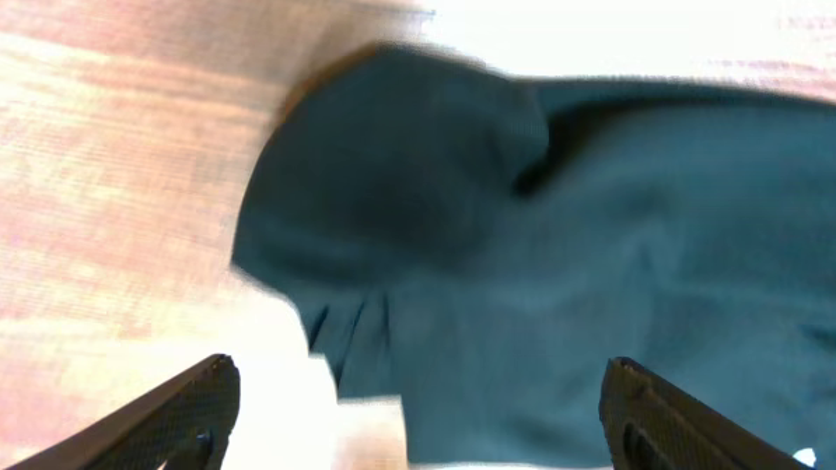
If I wanted my jaws lined up with the garment @ (509,231), how far would I slide sideways? -> The sideways correction needed to align the end effector with the garment @ (509,231) is 1.7 in right.
